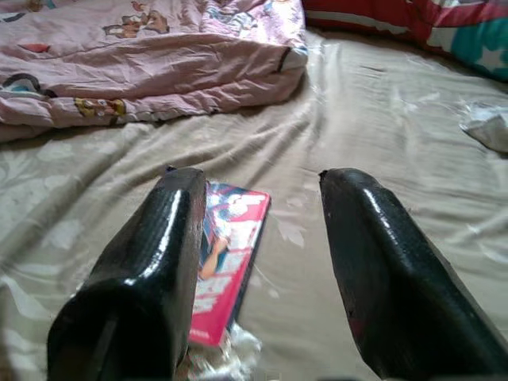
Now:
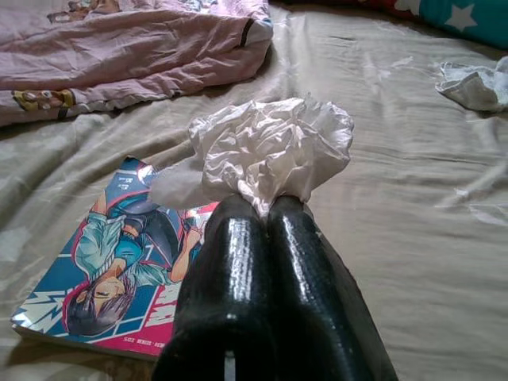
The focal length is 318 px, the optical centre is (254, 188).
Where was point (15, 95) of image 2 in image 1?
[76, 102]
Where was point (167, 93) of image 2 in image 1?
[206, 109]
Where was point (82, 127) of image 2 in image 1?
[130, 135]
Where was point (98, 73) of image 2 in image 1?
[147, 87]
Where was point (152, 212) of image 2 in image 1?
hidden
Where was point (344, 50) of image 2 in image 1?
[374, 81]
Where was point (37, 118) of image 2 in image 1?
[92, 123]
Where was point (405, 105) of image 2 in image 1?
[428, 140]
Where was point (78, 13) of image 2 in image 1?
[131, 27]
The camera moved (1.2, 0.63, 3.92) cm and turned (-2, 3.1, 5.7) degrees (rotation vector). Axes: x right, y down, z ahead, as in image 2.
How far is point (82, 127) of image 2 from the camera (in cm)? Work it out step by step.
Match in image 1: (130, 135)
Lens distortion: small
Without the rotation = (130, 135) rotated by (2, -3.1, -5.7) degrees = (104, 136)
Parallax in x = 104 - 82 = 22 px
Pixels from centre = 104 - 254 = -150 px
Depth = (focal length · move right - pixels from centre · move ahead) / parallax = (318 · 1.2 - (-150) · 3.92) / 22 = (381.6 - (-588)) / 22 = 969.6 / 22 = 44.1 cm
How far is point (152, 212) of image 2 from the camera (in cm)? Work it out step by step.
Match in image 1: hidden, so can't triangulate
Depth by eye ≈ 32.7 cm
